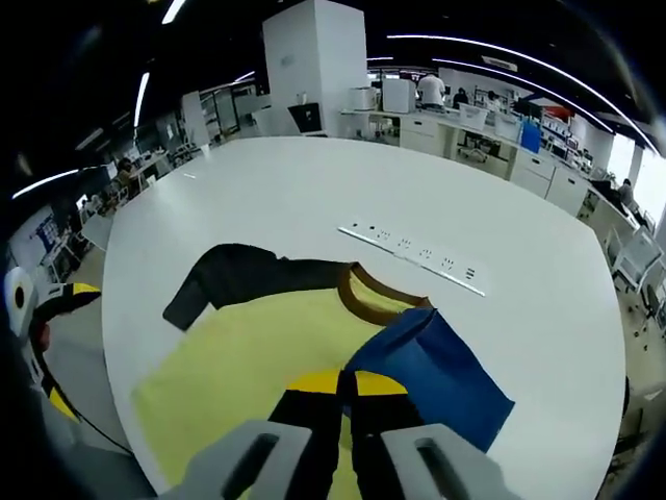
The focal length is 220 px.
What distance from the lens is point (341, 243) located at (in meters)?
0.391

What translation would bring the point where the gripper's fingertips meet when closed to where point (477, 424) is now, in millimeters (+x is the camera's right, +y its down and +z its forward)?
(130, 111, 28)

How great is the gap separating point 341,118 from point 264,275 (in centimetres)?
272.2

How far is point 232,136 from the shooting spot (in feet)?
16.374

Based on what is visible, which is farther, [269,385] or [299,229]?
[299,229]

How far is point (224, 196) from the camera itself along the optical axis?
0.599 m

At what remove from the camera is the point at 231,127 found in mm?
4826

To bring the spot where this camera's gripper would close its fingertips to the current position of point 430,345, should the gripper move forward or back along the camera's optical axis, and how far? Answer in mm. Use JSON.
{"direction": "forward", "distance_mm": 111}

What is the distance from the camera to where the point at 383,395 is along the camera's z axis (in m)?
0.083

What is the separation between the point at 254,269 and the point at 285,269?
0.058 metres

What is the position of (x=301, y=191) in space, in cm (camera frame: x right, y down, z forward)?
(-11.2, -20.4, 55.3)

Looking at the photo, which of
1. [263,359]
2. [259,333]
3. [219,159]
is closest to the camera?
[263,359]

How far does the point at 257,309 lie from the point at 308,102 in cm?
274.6

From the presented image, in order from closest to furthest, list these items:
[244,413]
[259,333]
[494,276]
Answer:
[244,413] → [259,333] → [494,276]

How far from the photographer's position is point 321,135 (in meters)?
2.272

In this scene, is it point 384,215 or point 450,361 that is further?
point 384,215

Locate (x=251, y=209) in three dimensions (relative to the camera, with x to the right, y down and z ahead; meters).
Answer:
(-0.233, -0.146, 0.508)

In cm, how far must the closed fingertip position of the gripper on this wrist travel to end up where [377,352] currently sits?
1.3

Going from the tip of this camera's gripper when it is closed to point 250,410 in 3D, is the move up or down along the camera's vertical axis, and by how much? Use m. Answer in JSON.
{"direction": "down", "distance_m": 0.110}

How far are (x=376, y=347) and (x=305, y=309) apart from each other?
0.611 feet

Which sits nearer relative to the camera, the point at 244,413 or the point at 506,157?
the point at 244,413

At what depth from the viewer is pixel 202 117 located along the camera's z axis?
4044 mm

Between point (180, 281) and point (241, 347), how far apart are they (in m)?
0.225

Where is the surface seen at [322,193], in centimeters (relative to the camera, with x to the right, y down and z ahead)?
(-5.4, -19.0, 53.5)

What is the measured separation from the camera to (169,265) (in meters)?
0.388

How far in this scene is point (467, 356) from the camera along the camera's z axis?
0.728 ft

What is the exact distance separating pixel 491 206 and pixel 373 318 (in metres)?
0.458
